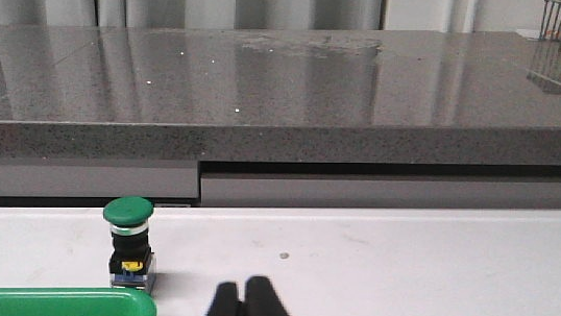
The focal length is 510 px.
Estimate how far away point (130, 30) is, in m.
1.027
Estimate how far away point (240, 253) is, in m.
0.483
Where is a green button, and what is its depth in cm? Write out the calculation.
Location: (127, 211)
Opposite edges: (103, 213), (152, 208)
Span in the image = √((152 - 103)² + (213 - 208)²) = 49 px
Actual span ≈ 3.7 cm
Distance from the camera = focal length · actual span / span in the image = 510 · 3.7 / 49 = 38.5 cm
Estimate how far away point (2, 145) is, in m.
0.524
